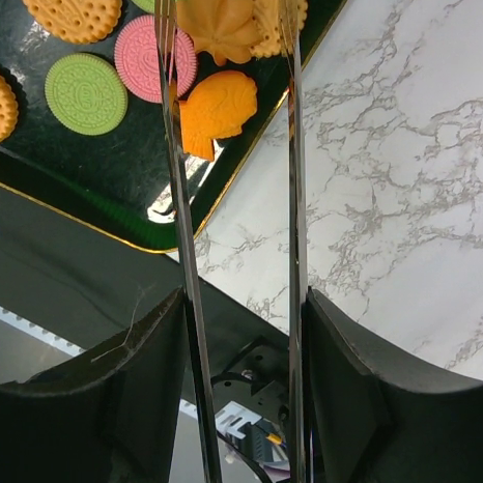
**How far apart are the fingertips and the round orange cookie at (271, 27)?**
14.5 cm.

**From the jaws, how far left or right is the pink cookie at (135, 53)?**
5.9 cm left.

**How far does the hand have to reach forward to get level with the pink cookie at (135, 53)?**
13.6 cm.

